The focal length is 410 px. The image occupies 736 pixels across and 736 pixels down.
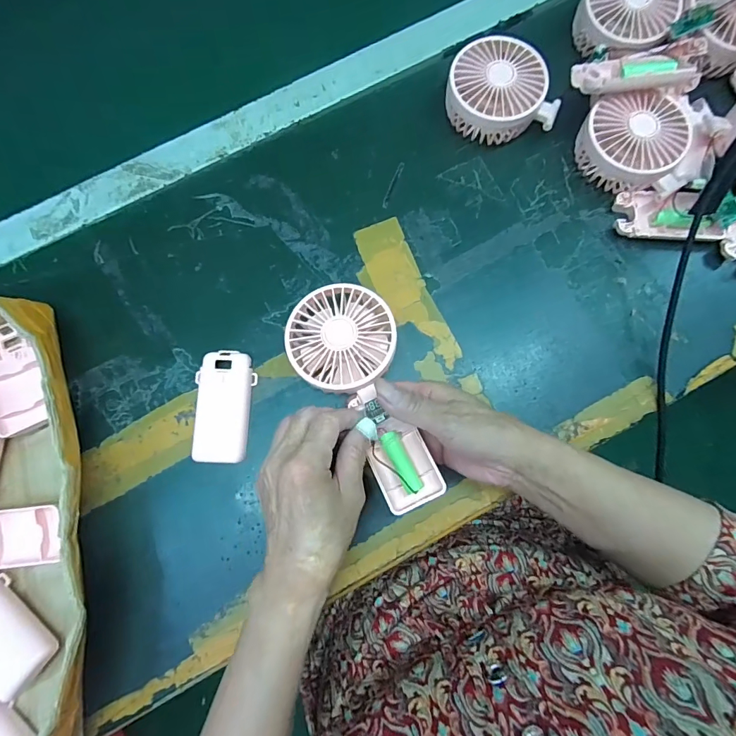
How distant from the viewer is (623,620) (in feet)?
0.745

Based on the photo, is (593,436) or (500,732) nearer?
(500,732)

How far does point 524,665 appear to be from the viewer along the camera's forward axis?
0.749 feet

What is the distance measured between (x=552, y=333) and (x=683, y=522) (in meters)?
0.170

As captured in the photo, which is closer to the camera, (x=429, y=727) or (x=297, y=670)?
(x=429, y=727)

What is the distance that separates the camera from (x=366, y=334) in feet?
1.059

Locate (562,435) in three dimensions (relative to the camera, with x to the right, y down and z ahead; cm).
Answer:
(16.4, 5.7, 34.9)

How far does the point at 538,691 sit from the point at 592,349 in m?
0.264

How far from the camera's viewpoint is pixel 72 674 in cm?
27.4

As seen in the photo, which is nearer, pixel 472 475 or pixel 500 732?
pixel 500 732

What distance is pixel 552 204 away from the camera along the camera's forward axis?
0.393 meters

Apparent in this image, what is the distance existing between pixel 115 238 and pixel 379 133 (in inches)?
10.67

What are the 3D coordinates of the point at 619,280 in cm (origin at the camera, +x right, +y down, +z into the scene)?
(23.0, -8.0, 37.9)

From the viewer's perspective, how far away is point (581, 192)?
0.397 m

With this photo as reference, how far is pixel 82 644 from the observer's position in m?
0.288

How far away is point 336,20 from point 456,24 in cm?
43.1

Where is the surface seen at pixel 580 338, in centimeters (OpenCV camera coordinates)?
(18.9, -2.7, 36.8)

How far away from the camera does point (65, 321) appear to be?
372mm

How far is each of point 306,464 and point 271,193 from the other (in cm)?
27.5

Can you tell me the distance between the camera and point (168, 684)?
0.320 meters

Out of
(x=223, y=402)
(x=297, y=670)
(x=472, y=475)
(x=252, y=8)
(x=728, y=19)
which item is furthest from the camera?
(x=252, y=8)

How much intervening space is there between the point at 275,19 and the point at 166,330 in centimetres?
67.2

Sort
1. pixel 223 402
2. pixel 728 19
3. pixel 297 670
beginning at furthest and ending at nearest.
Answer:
1. pixel 728 19
2. pixel 223 402
3. pixel 297 670
